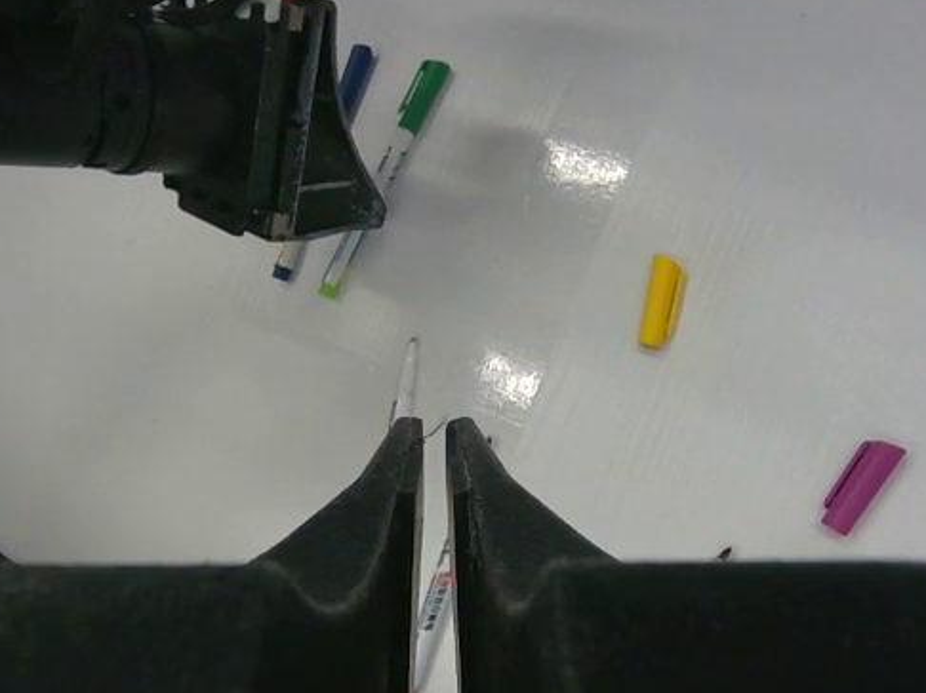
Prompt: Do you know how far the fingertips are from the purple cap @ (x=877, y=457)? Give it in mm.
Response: The fingertips are 227 mm from the purple cap @ (x=877, y=457).

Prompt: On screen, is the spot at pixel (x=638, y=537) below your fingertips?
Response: Yes.

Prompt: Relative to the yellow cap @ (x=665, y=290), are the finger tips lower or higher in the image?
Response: The finger tips are lower in the image.

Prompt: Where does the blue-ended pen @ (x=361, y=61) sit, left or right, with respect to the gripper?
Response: Left.

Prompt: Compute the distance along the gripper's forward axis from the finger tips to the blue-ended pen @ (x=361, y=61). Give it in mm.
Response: 311 mm along the approach axis.

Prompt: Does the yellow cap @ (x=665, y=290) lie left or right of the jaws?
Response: Right, no doubt.

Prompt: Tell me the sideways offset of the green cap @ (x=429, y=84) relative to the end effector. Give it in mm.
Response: For the green cap @ (x=429, y=84): 4 mm to the left.

